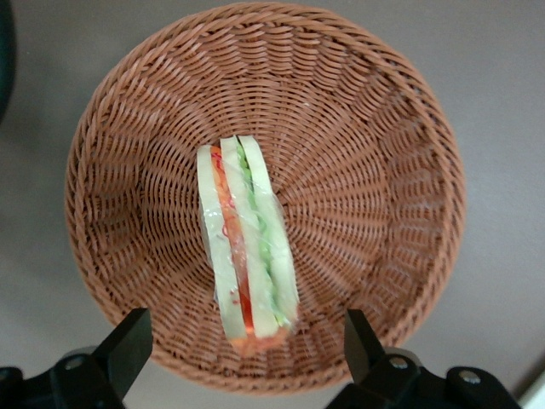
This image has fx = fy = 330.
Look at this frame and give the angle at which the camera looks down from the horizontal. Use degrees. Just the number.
81

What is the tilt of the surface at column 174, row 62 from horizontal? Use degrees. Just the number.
62

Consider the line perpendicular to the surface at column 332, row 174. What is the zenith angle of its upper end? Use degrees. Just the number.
4

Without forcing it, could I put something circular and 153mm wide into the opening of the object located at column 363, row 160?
yep

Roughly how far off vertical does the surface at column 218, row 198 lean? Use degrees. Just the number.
50

